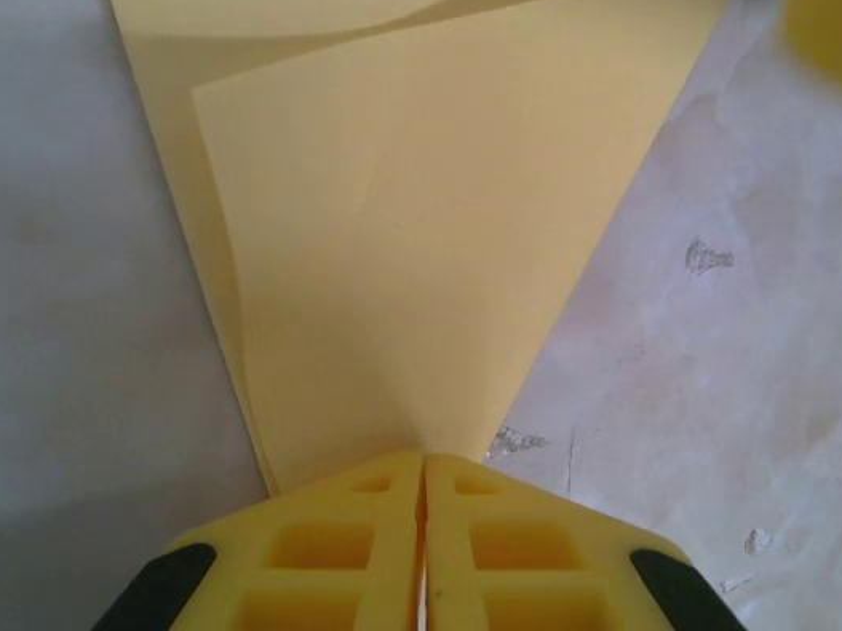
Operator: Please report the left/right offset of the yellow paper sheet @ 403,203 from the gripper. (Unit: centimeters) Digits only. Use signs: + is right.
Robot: -0.3
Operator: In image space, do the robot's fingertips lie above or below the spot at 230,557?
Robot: above
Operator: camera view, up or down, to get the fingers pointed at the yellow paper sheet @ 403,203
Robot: up
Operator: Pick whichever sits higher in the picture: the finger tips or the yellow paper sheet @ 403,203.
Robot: the yellow paper sheet @ 403,203
